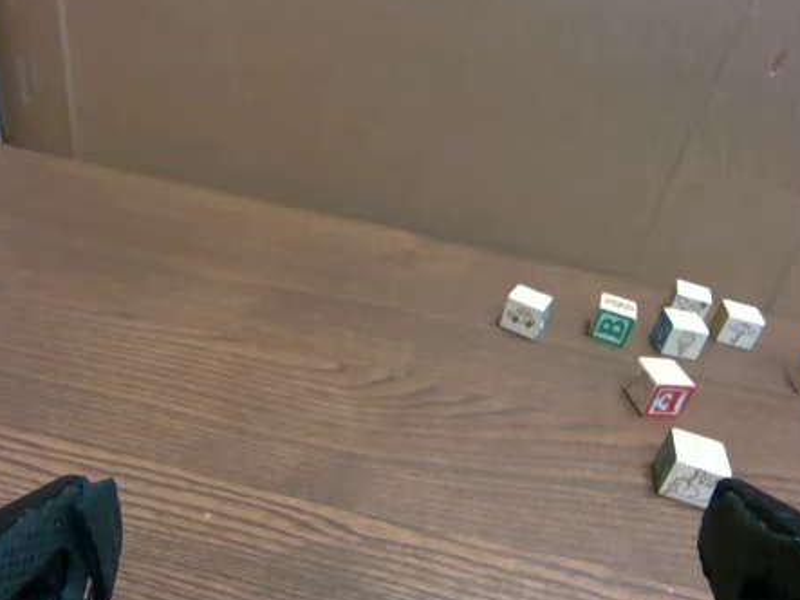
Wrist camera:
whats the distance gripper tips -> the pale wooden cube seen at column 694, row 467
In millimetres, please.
291 mm
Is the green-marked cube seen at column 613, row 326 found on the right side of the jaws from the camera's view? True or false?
true
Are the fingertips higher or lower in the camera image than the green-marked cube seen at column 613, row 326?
lower
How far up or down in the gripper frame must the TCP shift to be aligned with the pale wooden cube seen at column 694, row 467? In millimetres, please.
down 152 mm
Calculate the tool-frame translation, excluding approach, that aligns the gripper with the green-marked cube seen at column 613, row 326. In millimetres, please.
right 183 mm; down 156 mm
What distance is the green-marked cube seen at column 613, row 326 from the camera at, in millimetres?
479 mm
